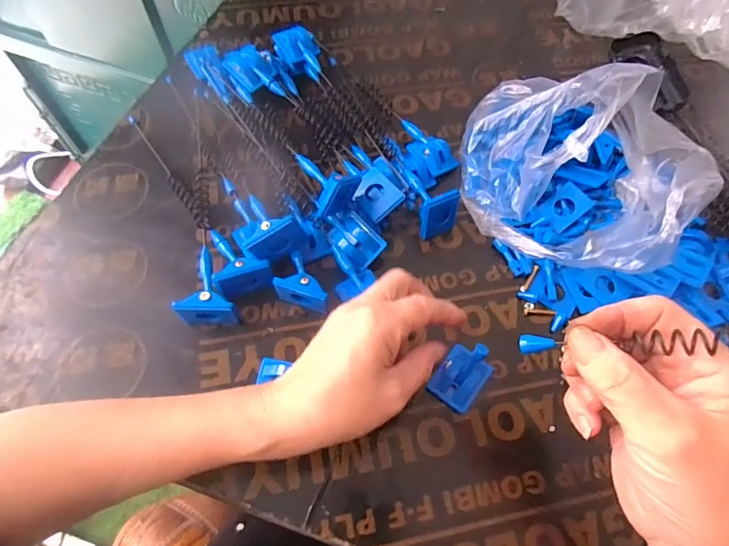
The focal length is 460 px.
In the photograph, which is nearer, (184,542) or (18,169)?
(184,542)

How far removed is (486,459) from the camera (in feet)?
1.301

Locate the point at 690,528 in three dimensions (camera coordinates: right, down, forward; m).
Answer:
(0.136, 0.106, 0.184)

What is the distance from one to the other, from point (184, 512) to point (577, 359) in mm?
630

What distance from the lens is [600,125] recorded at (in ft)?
1.070

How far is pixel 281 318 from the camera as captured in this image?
37.0cm

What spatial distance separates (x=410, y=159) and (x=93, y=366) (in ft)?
1.028

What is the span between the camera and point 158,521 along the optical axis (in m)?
0.634

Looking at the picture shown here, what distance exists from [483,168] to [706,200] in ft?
0.572

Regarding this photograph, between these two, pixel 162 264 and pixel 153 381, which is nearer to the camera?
pixel 153 381

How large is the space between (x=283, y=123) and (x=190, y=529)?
0.544 m

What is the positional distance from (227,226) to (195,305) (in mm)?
91

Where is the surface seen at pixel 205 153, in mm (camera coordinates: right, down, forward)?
(-145, -109, 424)

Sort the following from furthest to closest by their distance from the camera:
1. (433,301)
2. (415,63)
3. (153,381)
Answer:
1. (415,63)
2. (153,381)
3. (433,301)

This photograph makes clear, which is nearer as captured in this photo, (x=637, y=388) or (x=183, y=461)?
(x=637, y=388)

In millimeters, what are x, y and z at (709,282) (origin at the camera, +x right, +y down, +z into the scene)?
(303, 8, 391)

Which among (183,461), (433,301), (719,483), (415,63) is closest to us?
(719,483)

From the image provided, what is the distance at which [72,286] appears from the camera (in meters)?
0.373

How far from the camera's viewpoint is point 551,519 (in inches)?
12.05

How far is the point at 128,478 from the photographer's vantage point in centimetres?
25.1

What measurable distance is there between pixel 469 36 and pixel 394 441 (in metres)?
0.459

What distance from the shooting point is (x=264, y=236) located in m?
0.349

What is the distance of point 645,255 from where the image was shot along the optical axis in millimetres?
323
